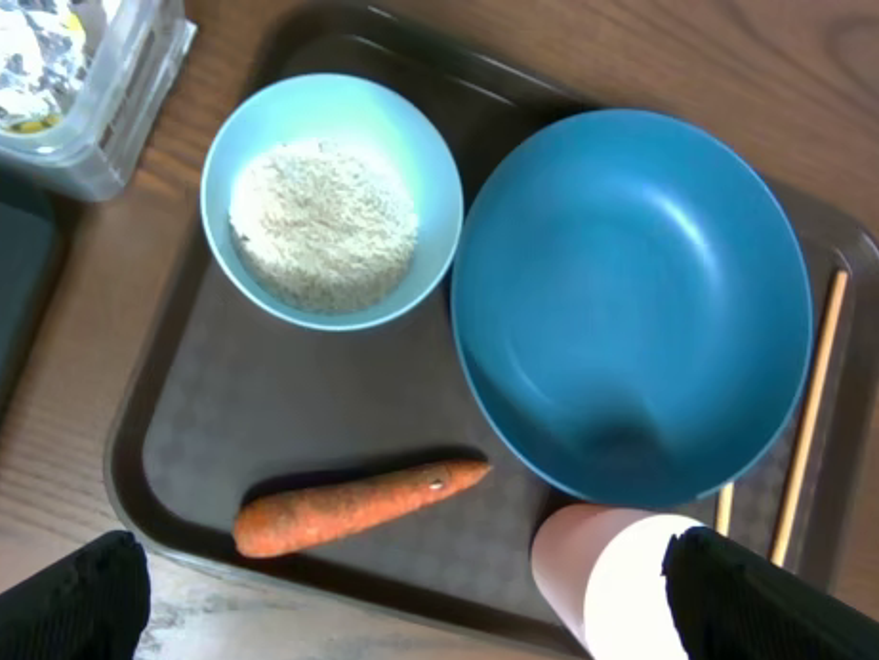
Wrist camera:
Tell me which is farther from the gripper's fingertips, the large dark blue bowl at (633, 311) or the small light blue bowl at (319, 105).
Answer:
the large dark blue bowl
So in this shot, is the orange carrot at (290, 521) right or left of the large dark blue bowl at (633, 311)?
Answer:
left
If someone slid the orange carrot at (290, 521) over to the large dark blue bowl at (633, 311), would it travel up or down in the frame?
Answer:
up
